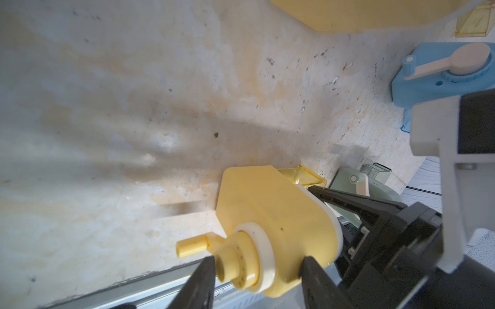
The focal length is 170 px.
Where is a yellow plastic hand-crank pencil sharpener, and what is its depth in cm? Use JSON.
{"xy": [275, 227], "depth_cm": 9.5}
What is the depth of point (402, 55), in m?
0.208
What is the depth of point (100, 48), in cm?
7.2
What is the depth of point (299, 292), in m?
0.417
